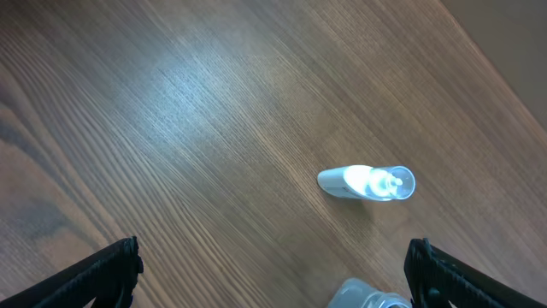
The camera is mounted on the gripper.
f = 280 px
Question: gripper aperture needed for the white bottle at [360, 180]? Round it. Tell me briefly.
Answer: Maybe 3 cm.

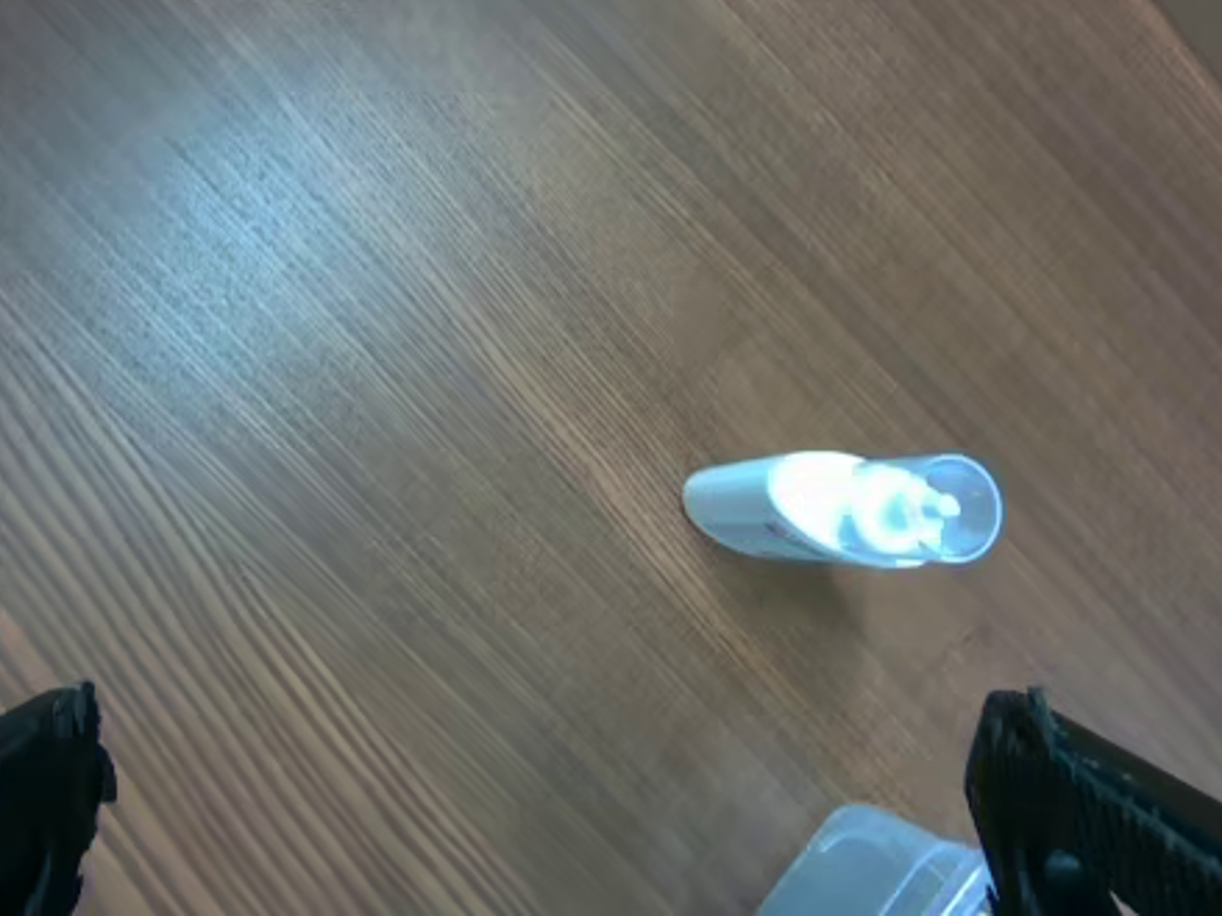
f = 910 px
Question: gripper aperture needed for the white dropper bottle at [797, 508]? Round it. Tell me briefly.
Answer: Maybe 3 cm.

